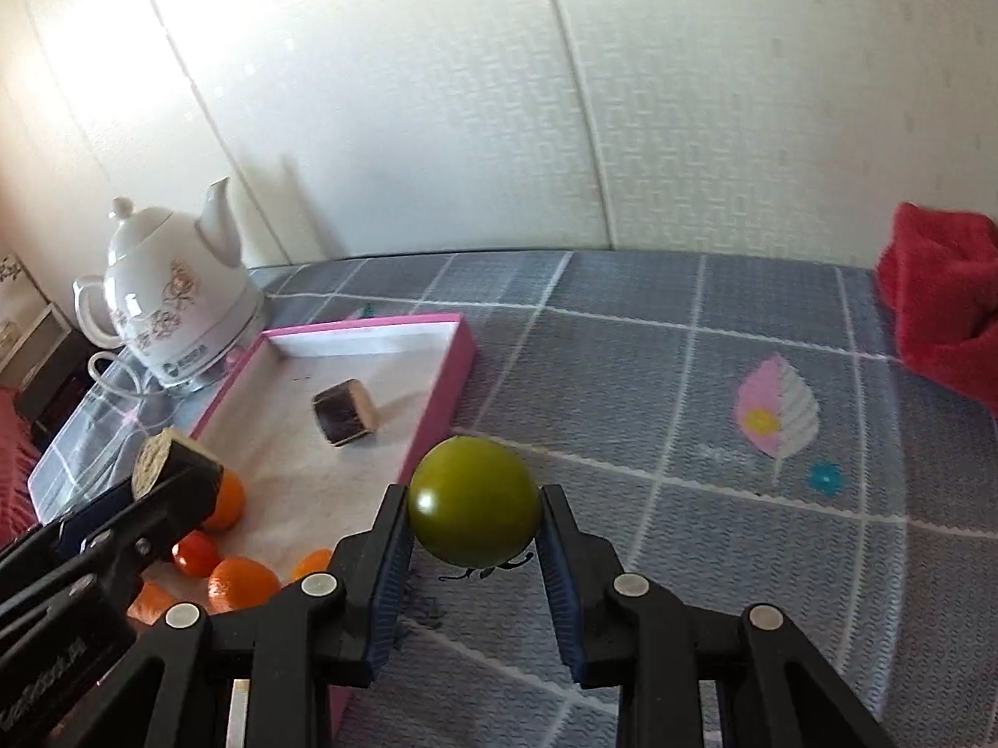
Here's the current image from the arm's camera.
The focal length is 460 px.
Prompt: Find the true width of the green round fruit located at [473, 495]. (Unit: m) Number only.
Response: 0.032

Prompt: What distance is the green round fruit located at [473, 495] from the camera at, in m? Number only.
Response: 0.099

